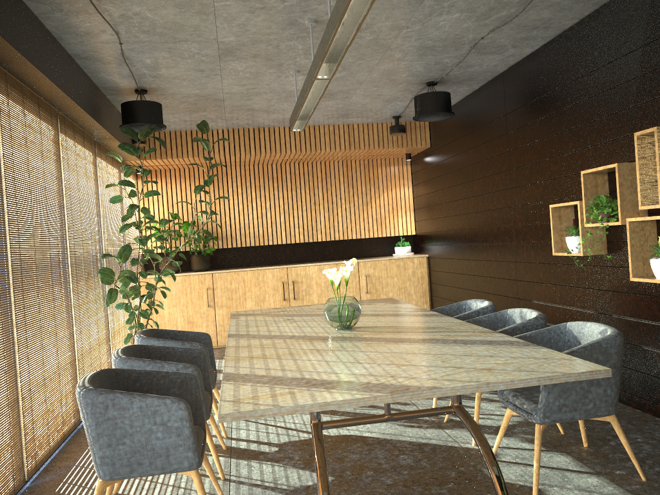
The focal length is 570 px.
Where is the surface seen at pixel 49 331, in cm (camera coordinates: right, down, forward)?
(-240, 72, 490)

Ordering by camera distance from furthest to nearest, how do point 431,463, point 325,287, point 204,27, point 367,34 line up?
point 325,287, point 367,34, point 204,27, point 431,463

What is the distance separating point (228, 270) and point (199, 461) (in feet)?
21.1

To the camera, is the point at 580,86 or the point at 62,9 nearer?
the point at 62,9

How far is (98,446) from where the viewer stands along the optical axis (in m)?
3.05

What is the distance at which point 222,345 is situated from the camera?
30.9 feet

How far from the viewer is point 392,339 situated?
3834 mm

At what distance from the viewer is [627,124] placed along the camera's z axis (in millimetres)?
4745

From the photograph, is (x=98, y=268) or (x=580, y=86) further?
(x=98, y=268)

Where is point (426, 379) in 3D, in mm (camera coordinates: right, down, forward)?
(457, 628, 2711)

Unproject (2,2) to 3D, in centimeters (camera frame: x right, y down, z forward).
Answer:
(-212, -158, 370)

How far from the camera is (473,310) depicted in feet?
17.3

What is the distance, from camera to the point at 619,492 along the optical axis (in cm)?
341

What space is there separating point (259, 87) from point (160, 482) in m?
4.49

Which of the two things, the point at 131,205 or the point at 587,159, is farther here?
the point at 131,205

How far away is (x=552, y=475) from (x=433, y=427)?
4.02ft

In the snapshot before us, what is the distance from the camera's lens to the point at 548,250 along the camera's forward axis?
20.0 ft

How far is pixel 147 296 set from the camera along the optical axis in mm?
7514

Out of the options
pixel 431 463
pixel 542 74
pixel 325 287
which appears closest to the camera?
pixel 431 463

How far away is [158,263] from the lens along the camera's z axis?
10.0 metres

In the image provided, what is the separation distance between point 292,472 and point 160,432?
1.32 meters

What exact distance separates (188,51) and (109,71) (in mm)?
976

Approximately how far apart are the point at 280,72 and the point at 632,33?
11.2 feet
